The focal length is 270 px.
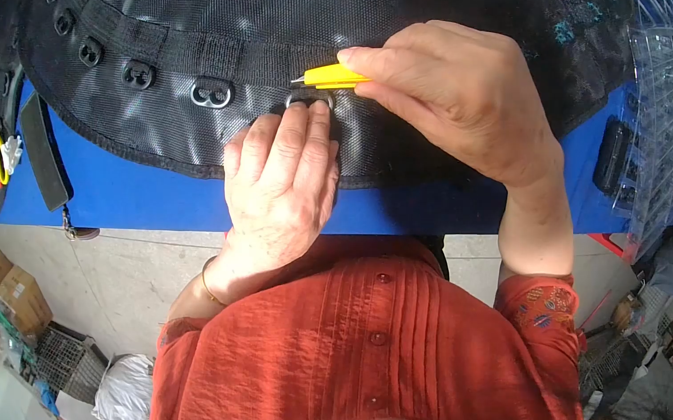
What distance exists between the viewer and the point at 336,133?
0.734 ft

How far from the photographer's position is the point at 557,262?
8.38 inches

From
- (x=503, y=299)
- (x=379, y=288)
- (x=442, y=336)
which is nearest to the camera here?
(x=442, y=336)

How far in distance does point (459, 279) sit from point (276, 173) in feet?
4.37

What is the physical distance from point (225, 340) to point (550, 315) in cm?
31.4

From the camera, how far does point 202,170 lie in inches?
9.01

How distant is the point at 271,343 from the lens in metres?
0.19

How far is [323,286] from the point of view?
23.4 cm

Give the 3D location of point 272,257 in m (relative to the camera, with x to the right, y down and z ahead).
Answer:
(-0.056, 0.041, 0.228)

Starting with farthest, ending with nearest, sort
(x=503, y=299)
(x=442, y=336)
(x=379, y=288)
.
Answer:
(x=503, y=299)
(x=379, y=288)
(x=442, y=336)

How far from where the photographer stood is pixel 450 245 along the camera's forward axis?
118.8 cm

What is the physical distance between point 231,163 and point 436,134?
0.15m

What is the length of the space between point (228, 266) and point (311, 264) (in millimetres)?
114

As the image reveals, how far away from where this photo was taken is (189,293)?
288mm

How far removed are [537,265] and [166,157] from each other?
393 millimetres

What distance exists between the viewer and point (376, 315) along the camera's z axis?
224 millimetres

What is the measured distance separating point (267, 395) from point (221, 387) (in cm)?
3.8

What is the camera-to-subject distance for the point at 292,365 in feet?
0.59

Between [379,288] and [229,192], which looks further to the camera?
[379,288]

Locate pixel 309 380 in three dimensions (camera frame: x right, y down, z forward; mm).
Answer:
(-21, 127, 174)

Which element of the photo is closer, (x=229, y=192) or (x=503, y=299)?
(x=229, y=192)

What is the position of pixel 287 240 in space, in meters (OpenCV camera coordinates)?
(-0.038, 0.024, 0.212)
